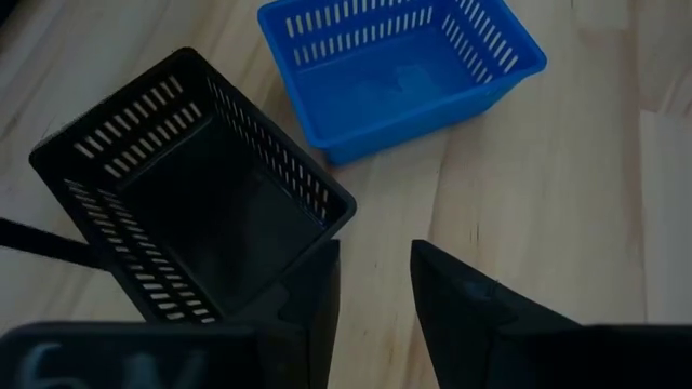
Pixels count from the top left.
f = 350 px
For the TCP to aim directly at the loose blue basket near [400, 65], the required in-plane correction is 3.1 centimetres right and 6.0 centimetres up.
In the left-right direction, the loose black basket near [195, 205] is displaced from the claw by 11.5 centimetres left.
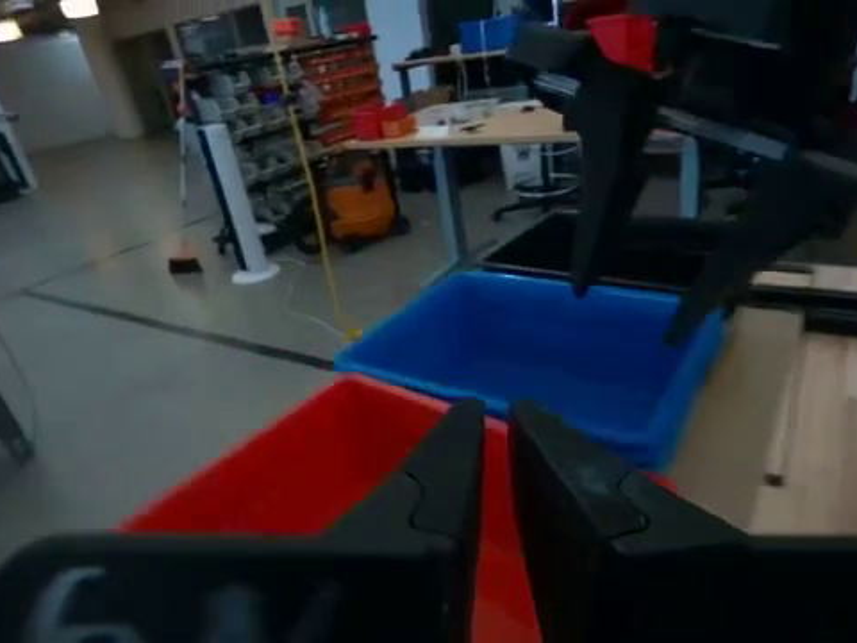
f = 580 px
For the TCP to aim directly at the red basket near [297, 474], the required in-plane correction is 7.6 centimetres left and 8.5 centimetres down.
